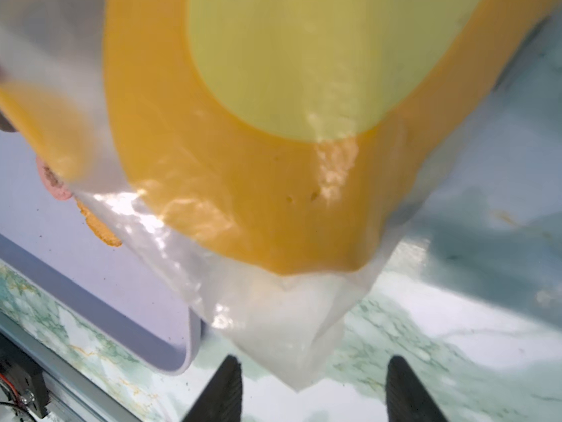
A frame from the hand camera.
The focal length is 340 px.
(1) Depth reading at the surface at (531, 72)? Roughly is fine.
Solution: About 8 cm
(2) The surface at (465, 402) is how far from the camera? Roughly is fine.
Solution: About 12 cm
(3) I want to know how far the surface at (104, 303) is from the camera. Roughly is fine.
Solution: About 23 cm
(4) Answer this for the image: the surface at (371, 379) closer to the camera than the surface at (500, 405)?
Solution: No
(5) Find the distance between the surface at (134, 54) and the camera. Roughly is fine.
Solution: About 6 cm
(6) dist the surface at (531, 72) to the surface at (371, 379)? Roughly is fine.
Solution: About 11 cm
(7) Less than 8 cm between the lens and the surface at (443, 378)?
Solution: No
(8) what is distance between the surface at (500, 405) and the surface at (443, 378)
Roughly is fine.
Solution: About 2 cm
